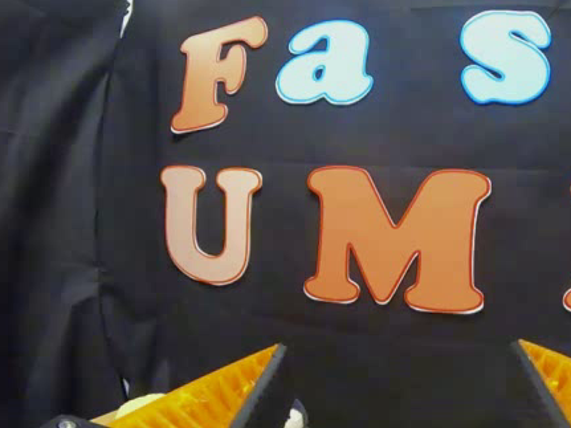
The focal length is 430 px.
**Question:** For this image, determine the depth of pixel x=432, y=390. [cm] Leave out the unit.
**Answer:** 80

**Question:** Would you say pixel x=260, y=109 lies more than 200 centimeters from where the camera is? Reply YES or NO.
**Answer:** NO

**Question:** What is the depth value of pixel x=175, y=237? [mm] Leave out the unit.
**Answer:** 1153

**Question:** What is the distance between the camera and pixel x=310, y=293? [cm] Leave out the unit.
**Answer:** 94

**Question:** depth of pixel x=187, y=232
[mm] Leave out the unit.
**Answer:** 1134

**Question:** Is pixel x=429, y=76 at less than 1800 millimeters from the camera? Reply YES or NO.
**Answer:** YES

